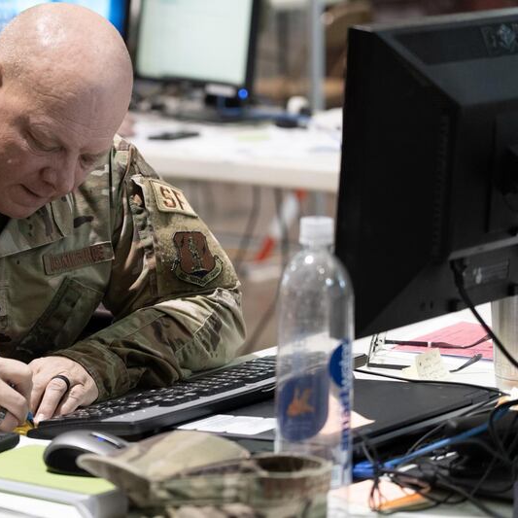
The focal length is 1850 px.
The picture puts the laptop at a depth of 6.8 feet.
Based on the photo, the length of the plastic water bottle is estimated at 0.9 feet.
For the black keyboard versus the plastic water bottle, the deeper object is the black keyboard.
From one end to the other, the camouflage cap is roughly 0.8 feet.
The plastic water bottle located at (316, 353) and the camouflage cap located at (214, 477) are 0.7 feet apart.
